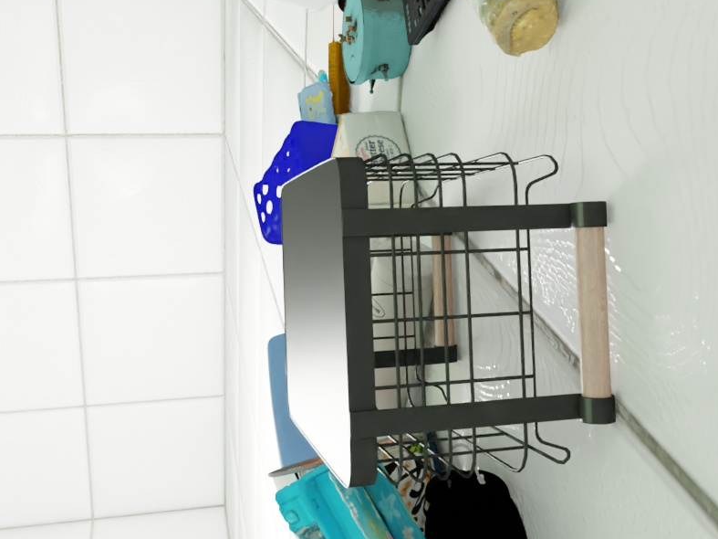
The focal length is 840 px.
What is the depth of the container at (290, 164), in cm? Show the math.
Edge pixels: (335, 124), (266, 242)
Real size: about 14.5 cm
Size in the image = sqrt((335 - 266)^2 + (242 - 124)^2) = 137 px
Distance = focal length * real size / size in the image = 840 * 14.5 / 137 = 88.9 cm
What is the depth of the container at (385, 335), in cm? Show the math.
Edge pixels: (285, 318), (609, 320)
Real size: about 19.5 cm
Size in the image = sqrt((609 - 285)^2 + (320 - 318)^2) = 324 px
Distance = focal length * real size / size in the image = 840 * 19.5 / 324 = 50.6 cm
